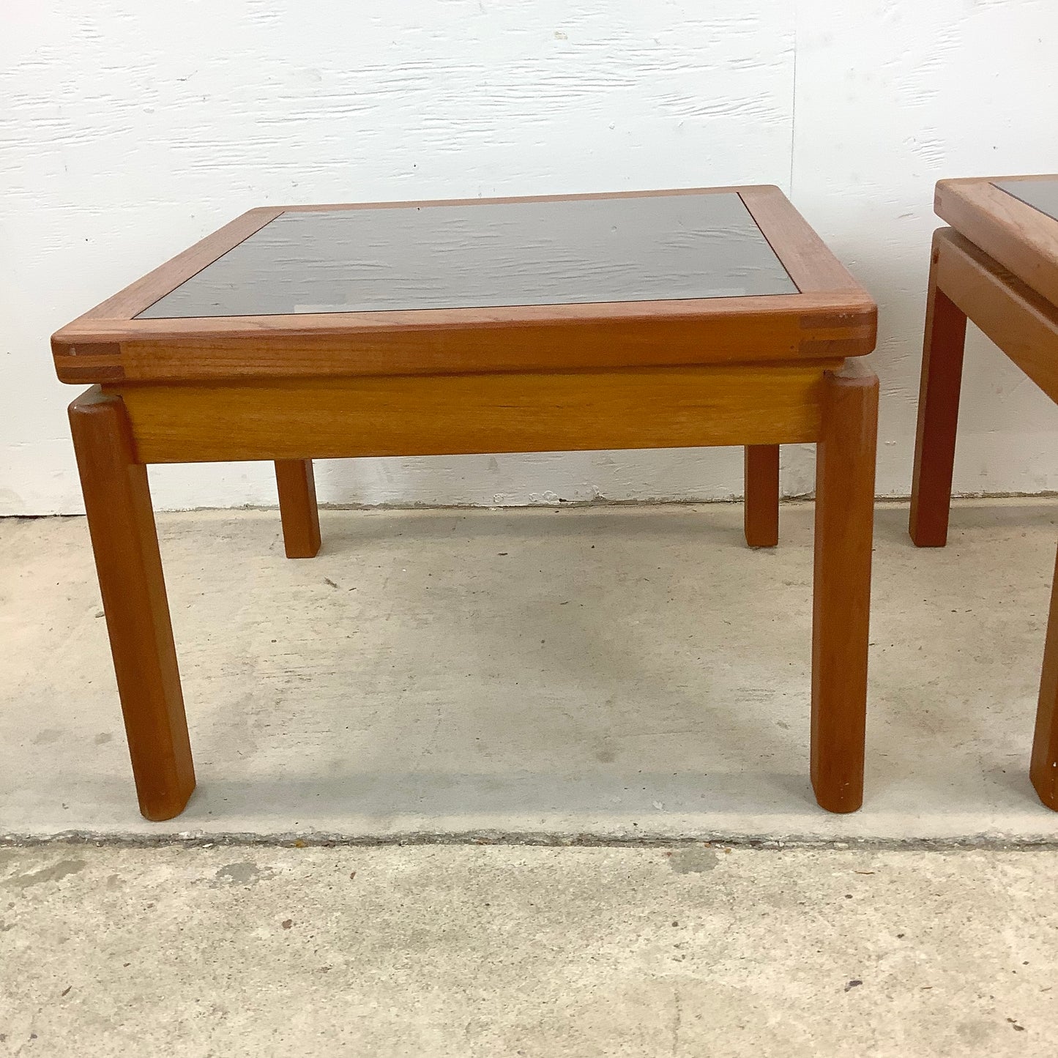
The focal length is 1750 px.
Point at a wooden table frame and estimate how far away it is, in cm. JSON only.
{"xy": [477, 409], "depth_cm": 142.5}
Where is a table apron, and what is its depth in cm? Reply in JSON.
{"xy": [473, 413], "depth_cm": 142.7}
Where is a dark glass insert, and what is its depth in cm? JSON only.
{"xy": [487, 256], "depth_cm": 160.7}
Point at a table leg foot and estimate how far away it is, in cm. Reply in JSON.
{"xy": [843, 585], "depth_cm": 146.3}
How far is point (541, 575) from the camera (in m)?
2.01
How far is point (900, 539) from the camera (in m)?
2.06
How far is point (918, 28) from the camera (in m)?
1.97
